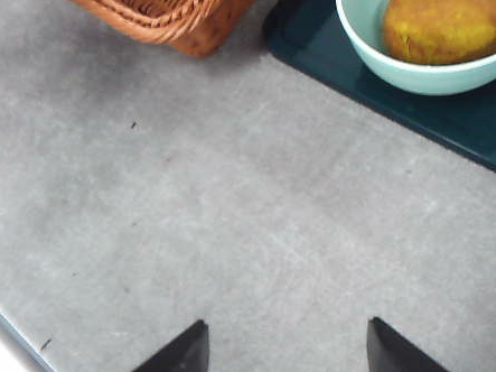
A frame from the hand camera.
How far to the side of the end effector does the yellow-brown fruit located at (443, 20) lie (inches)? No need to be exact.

3 to the right

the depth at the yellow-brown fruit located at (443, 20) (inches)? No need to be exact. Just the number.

11

